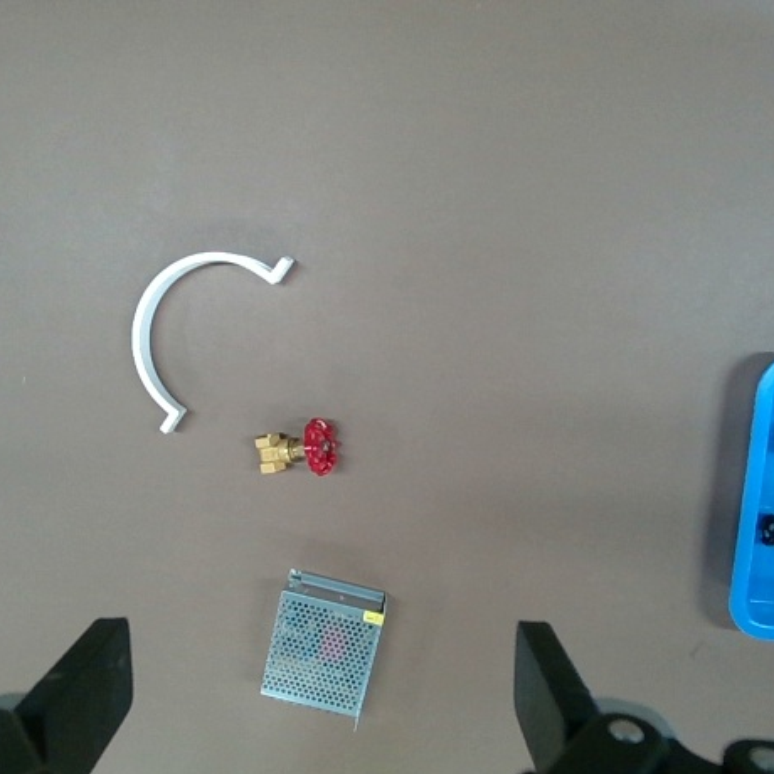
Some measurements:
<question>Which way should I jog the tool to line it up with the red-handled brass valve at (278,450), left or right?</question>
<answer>left</answer>
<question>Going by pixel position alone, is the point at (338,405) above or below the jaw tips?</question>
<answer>above</answer>
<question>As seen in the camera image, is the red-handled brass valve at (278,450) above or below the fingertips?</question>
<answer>above</answer>
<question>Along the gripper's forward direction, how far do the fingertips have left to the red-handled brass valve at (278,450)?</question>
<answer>17.4 inches</answer>
